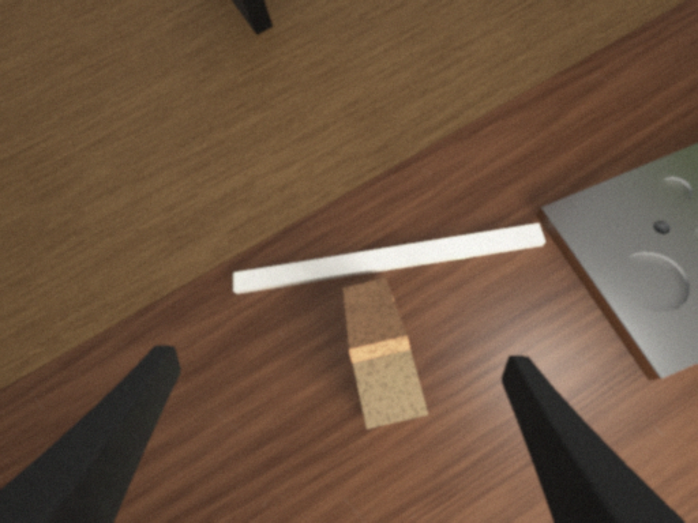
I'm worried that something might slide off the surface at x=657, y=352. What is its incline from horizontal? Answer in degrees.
0 degrees
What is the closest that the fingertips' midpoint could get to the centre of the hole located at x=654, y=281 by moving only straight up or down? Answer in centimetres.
24.5 cm
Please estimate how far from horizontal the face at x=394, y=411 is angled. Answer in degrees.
0 degrees
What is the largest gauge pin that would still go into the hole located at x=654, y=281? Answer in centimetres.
5.1 cm
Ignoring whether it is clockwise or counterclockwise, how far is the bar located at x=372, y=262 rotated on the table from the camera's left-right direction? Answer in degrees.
7 degrees
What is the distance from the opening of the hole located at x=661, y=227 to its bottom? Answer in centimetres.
1.2 cm
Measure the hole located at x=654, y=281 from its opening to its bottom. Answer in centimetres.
0.4 cm
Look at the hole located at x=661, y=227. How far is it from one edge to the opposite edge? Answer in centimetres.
1.3 cm
